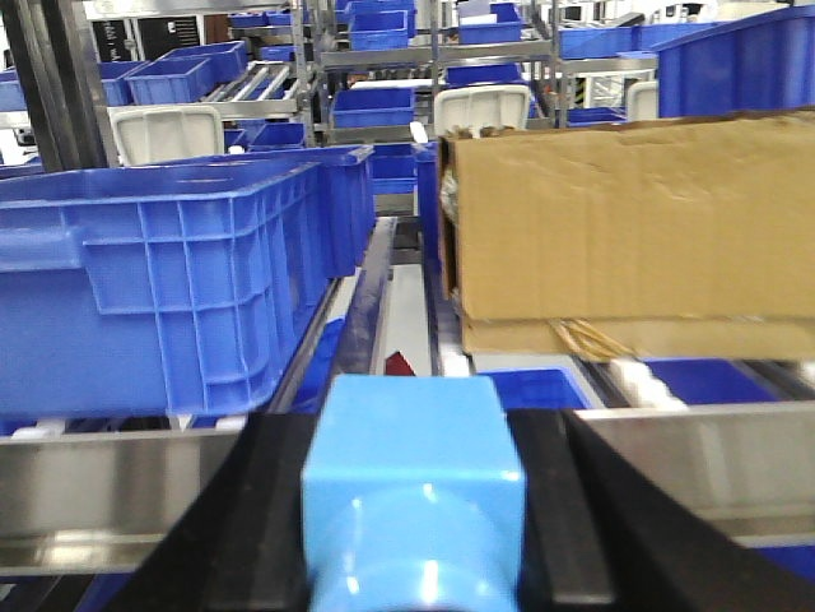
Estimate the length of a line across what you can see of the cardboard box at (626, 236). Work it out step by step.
Actual size ≈ 19.1 cm
Opposite edges: (626, 126), (626, 355)
Size in the image = 355 − 126 = 229 px
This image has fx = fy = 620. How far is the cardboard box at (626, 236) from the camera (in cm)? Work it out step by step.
Depth = focal length × actual size / size in the image = 620 × 19.1 / 229 = 51.7 cm
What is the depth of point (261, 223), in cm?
49.5
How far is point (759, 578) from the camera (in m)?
0.067
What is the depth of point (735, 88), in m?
0.886
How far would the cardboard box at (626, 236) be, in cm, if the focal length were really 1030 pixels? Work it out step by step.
Depth = focal length × actual size / size in the image = 1030 × 19.1 / 229 = 85.9 cm
